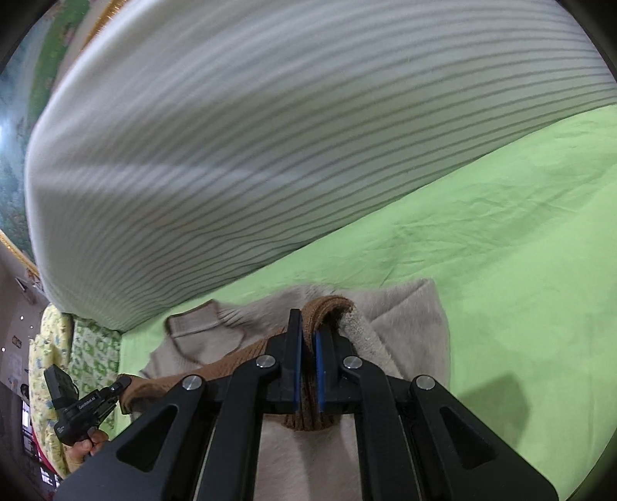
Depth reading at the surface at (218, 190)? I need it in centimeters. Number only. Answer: 19.6
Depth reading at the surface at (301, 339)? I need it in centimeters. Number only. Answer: 9.3
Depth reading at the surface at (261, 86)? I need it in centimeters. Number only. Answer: 13.3
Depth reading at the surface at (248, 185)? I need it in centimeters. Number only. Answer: 19.5
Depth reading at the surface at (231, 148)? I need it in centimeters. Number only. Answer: 16.8
